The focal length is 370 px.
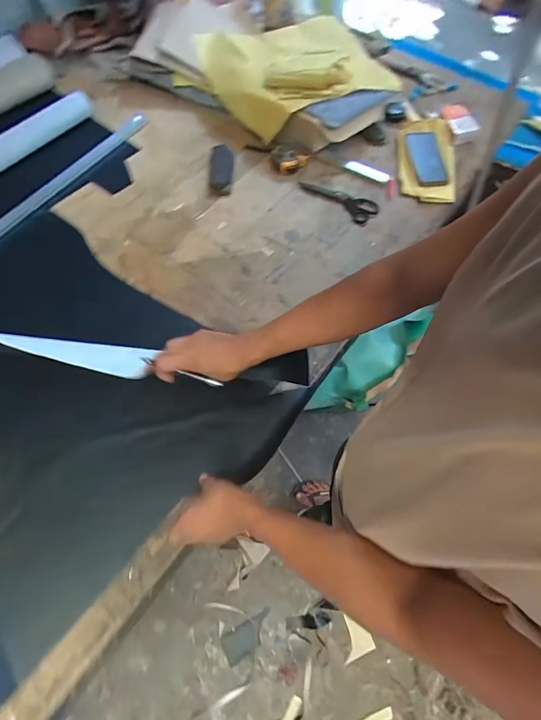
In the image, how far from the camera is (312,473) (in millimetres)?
1496

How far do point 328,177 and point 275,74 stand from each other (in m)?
0.268

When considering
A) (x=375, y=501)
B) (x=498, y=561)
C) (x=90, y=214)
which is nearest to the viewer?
(x=498, y=561)

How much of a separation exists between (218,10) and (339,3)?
1.016 meters

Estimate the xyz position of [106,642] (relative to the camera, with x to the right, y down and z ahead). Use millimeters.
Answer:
(-231, 396, 524)

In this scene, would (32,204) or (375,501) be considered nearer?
(375,501)

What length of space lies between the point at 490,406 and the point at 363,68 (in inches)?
42.08

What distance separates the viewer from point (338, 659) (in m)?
1.243

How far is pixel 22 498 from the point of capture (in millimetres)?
593

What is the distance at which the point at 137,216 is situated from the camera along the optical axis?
0.869 meters

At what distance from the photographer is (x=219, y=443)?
65.3 centimetres

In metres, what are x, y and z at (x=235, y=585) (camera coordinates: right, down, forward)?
(-0.125, 0.798, 1.317)

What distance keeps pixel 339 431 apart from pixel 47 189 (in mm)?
1256

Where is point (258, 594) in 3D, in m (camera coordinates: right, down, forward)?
(-0.041, 0.828, 1.316)

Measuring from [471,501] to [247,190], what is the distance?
861mm

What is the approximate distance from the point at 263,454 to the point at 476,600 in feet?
1.414

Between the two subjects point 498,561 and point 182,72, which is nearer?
point 498,561

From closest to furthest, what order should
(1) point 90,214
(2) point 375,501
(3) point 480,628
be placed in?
(3) point 480,628
(2) point 375,501
(1) point 90,214

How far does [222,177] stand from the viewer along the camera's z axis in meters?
0.898

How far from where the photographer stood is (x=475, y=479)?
0.240 m

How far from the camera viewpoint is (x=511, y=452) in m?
0.221

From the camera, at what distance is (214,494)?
531mm
